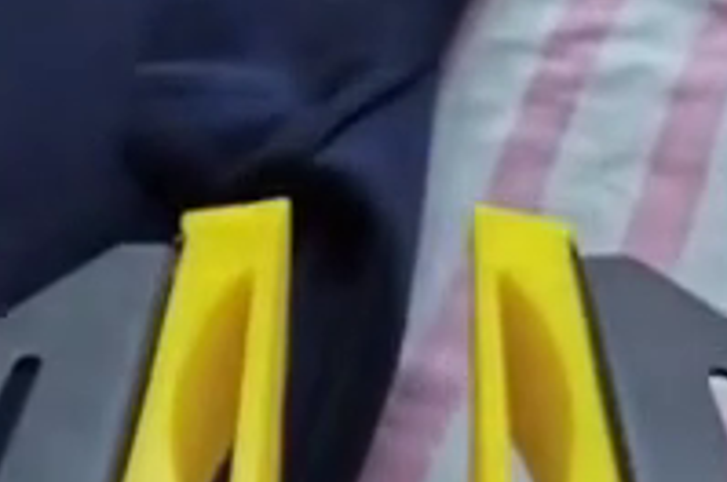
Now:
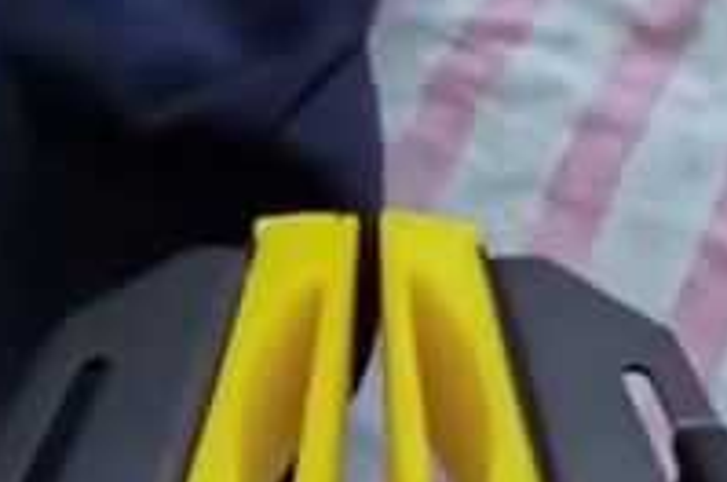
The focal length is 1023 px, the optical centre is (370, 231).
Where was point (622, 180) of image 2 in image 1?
[719, 138]
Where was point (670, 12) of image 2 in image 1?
out of view
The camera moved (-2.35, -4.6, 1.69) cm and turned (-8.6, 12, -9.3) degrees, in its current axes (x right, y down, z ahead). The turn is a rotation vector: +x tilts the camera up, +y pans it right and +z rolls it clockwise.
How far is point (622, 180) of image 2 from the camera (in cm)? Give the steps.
Same point in image 1: (719, 138)
Lens distortion: too large to triangulate
Estimated depth ~ 28.5 cm
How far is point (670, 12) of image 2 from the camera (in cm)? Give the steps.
Same point in image 1: out of view, so can't triangulate
Estimated depth ~ 30.8 cm
